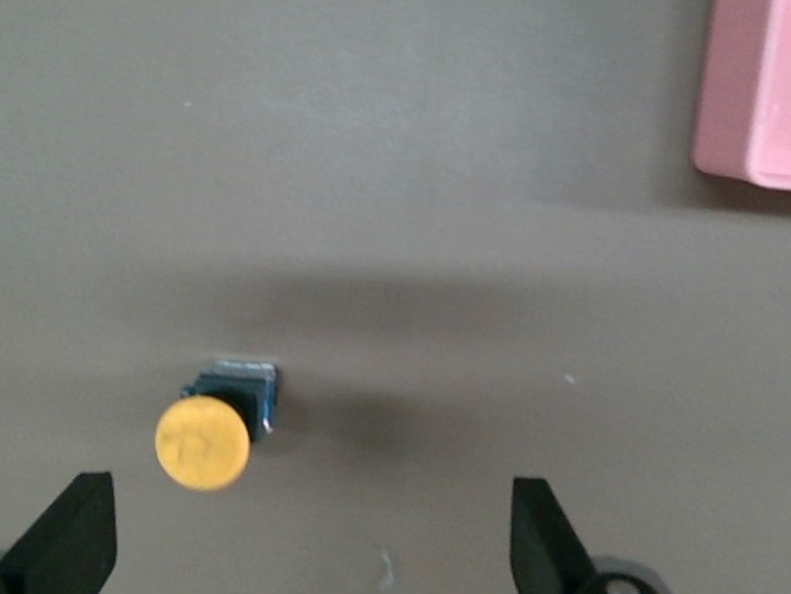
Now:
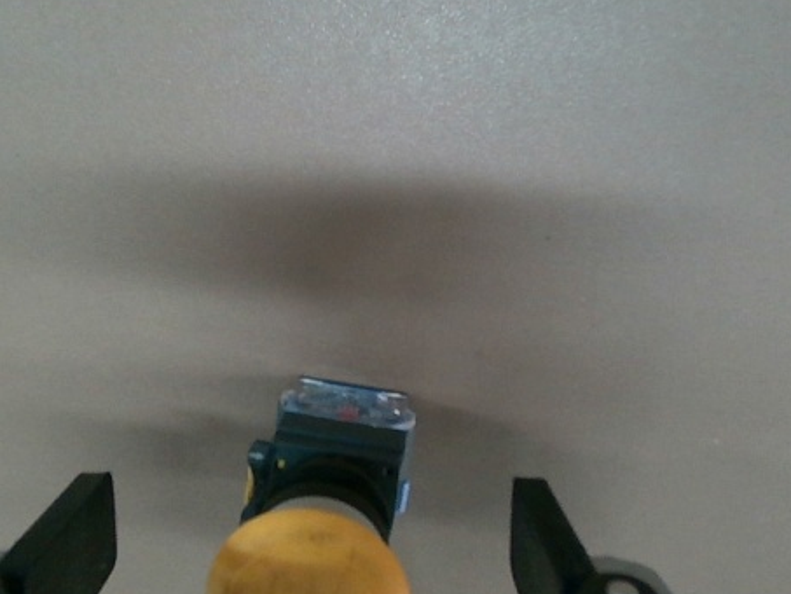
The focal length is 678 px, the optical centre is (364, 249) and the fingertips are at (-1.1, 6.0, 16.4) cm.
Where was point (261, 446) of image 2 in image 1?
[187, 388]
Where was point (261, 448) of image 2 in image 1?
[187, 389]
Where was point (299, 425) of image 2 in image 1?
[209, 378]
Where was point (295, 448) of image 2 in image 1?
[205, 387]
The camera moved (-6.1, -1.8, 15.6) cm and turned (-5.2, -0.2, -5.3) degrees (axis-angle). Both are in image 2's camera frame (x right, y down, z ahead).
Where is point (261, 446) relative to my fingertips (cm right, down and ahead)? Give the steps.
Match in image 1: (187, 388)
Lens distortion: small
With the camera's turn undone = (187, 388) rotated by (5.2, 0.2, 5.3) degrees = (183, 308)
Shift in y = 308 - 446 = -138 px
Pixels from centre = 308 - 249 = 59 px
Depth = (focal length * move down - pixels from centre * move ahead) / shift = (678 * (-1.8) - 59 * 15.6) / (-138) = (-1220.4 - 920.4) / (-138) = -2140.8 / (-138) = 15.5 cm
Right of the camera = (x - centre x) * depth / focal length = (261 - 364) * 15.5 / 678 = -2.4 cm
Down from the camera = (y - centre y) * depth / focal length = (446 - 249) * 15.5 / 678 = 4.5 cm
Offset = (right, down, depth) - fingertips = (-2.4, 4.5, 15.5) - (-1.1, 6.0, 16.4) = (-1.3, -1.5, -0.9) cm
Would the fingertips close on that exact spot? maybe
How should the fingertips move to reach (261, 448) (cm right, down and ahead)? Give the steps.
Match in image 1: (187, 389)
Lens distortion: small
With the camera's turn undone = (187, 389) rotated by (5.2, 0.2, 5.3) degrees = (183, 309)
Shift in y = 309 - 448 = -139 px
Pixels from centre = 309 - 249 = 60 px
Depth = (focal length * move down - pixels from centre * move ahead) / shift = (678 * (-1.8) - 60 * 15.6) / (-139) = (-1220.4 - 936) / (-139) = -2156.4 / (-139) = 15.5 cm
Right of the camera = (x - centre x) * depth / focal length = (261 - 364) * 15.5 / 678 = -2.4 cm
Down from the camera = (y - centre y) * depth / focal length = (448 - 249) * 15.5 / 678 = 4.5 cm
Offset = (right, down, depth) - fingertips = (-2.4, 4.5, 15.5) - (-1.1, 6.0, 16.4) = (-1.3, -1.5, -0.9) cm
Would the fingertips close on that exact spot? maybe
